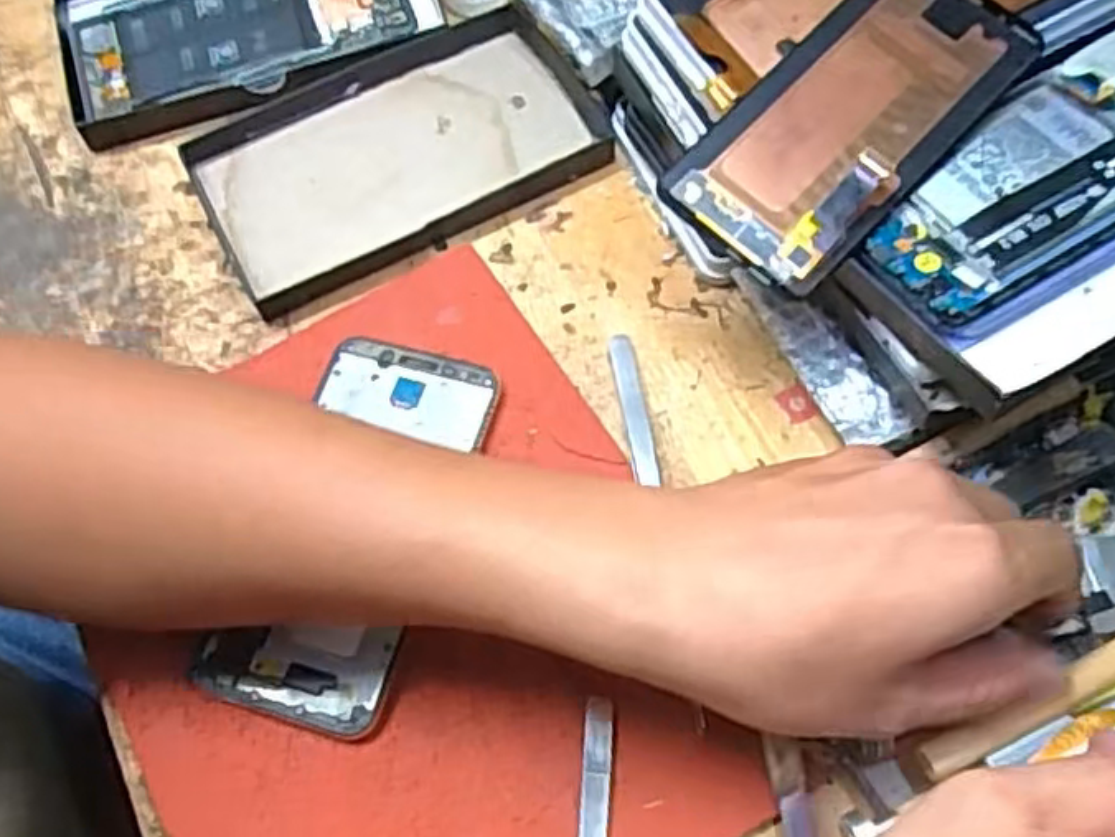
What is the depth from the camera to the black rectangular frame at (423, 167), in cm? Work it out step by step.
Opposite edges: (220, 242), (575, 74)
Real span across the view ≈ 17.6 cm
Span in pixels = √((575 - 220)² + (242 - 74)²) = 393 px
Focal length ≈ 1020 px
Distance = focal length × real span / span in pixels = 1020 × 17.6 / 393 = 45.7 cm
